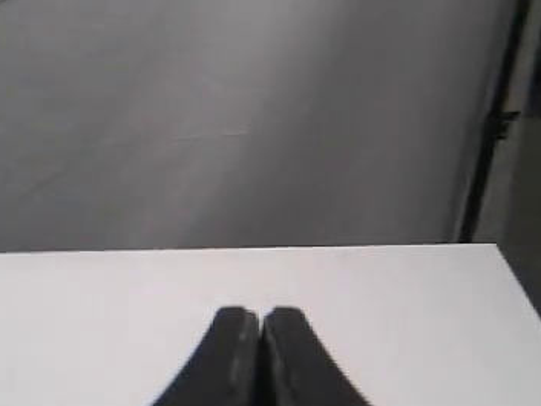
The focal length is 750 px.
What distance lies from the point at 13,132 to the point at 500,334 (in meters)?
0.740

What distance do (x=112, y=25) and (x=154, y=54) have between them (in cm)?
6.7

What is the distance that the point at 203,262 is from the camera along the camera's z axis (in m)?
0.672

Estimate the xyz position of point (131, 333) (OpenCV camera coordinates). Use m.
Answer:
(-0.109, 0.102, 0.590)

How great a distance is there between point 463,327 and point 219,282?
0.203m

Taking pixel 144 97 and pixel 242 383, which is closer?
pixel 242 383

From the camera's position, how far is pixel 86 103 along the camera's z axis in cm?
105.3

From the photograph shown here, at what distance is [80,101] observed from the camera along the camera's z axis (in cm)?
105.1

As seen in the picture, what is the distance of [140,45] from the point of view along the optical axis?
102.2 cm

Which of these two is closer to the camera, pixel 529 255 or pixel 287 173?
pixel 287 173

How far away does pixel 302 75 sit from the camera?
1050 mm

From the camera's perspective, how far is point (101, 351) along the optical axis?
0.571 meters

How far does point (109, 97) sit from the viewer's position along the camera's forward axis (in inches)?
41.38

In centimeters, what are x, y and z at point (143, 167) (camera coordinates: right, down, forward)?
(-18.6, -5.2, 109.8)

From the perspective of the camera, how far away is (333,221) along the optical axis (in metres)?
1.155

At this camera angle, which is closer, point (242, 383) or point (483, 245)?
point (242, 383)

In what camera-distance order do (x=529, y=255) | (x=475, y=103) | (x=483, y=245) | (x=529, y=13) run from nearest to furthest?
1. (x=483, y=245)
2. (x=529, y=13)
3. (x=475, y=103)
4. (x=529, y=255)

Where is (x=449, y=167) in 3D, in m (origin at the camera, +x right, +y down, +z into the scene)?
(0.266, -0.053, 1.129)

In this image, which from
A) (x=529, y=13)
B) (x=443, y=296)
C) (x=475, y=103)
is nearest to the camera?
(x=443, y=296)

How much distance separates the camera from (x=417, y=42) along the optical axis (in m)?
1.031

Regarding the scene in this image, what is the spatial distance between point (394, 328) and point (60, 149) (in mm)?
644

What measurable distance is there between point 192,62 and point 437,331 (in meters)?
0.576

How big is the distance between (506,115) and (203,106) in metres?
0.432
